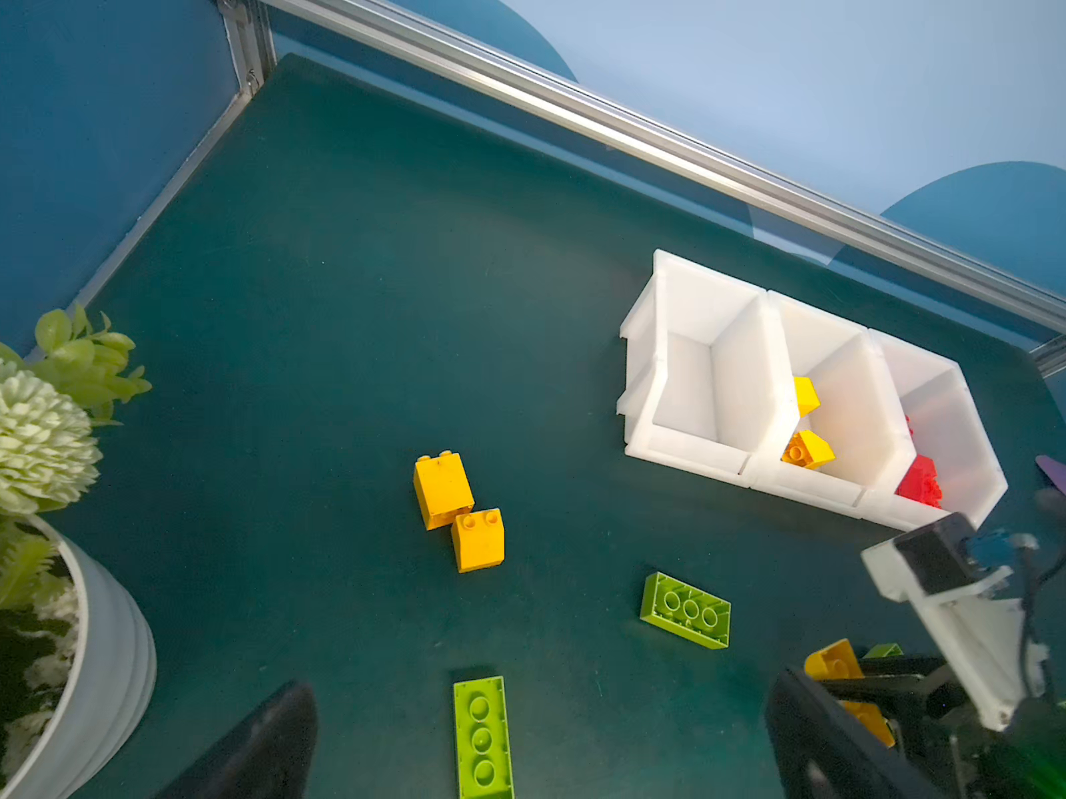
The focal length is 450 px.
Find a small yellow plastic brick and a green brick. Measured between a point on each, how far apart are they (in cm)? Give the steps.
Small yellow plastic brick: pixel (445, 495), depth ≈ 30.6 cm
Green brick: pixel (680, 606), depth ≈ 33.4 cm
Difference in the image plane ≈ 18.8 cm
Depth difference = 33.4 - 30.6 = 2.8 cm
Distance = √(difference in the image plane² + depth difference²) = √(18.8² + 2.8²) = 19.0 cm
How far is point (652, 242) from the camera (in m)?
0.542
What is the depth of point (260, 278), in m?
0.369
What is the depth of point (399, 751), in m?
0.265
